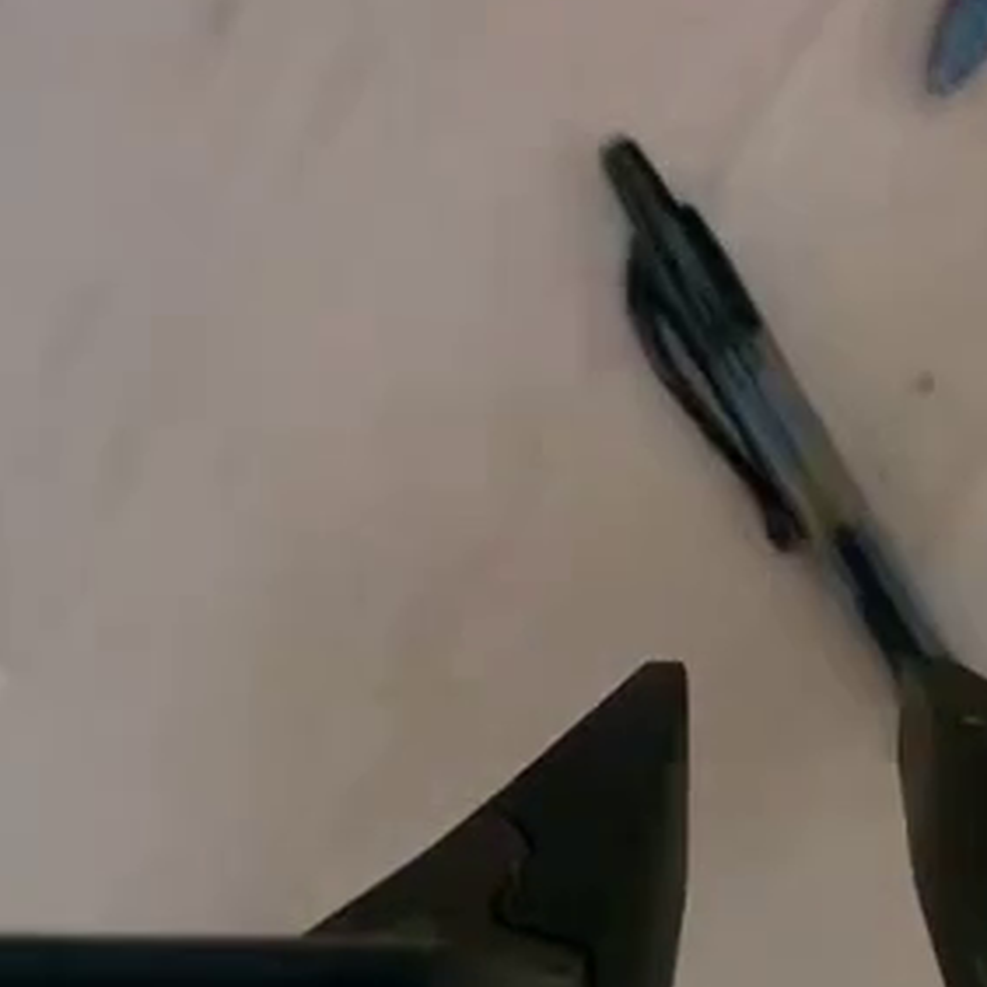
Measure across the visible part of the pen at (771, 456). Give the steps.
Actual size: about 7.1 cm
Edge pixels: (602, 153), (872, 635)
Apparent size = sqrt((872 - 602)^2 + (635 - 153)^2) = 552 px
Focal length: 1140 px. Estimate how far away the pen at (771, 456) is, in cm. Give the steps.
Distance = focal length * actual size / apparent size = 1140 * 7.1 / 552 = 14.7 cm
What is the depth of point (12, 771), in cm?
14.8
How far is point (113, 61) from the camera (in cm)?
14.1
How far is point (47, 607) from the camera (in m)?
0.15
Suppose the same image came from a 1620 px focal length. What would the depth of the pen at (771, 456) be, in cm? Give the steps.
Distance = focal length * actual size / apparent size = 1620 * 7.1 / 552 = 20.8 cm
